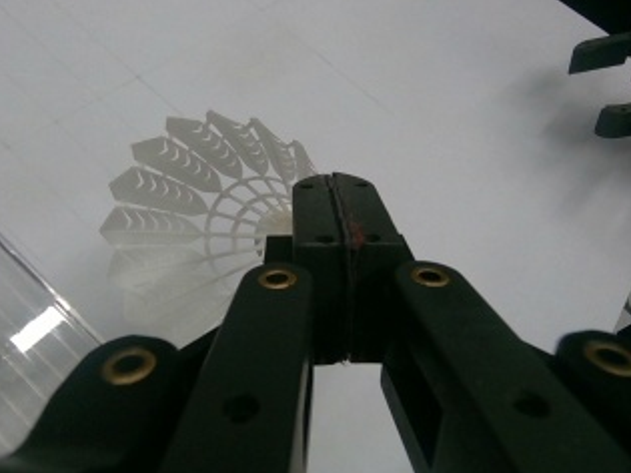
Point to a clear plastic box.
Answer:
(11, 299)

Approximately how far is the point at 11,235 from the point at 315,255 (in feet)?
0.67

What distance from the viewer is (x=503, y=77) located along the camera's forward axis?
37.9 centimetres

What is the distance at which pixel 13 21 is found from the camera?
279 mm

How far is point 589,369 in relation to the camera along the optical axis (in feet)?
0.20

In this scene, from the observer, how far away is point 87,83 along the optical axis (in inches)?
10.74

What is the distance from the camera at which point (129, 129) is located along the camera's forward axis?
0.27m

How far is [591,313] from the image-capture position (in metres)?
0.29

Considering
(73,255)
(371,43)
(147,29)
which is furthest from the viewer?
(371,43)

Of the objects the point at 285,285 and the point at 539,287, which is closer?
the point at 285,285

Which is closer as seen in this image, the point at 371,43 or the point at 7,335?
the point at 7,335

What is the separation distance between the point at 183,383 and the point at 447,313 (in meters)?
0.04

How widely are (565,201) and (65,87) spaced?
1.176ft

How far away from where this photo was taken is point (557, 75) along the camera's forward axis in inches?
15.72

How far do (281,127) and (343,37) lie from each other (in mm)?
114

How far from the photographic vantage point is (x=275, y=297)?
0.247ft

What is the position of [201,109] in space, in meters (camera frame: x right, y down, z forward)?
(-0.076, -0.084, 0.286)

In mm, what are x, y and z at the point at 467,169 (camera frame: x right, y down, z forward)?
(112, -49, 322)
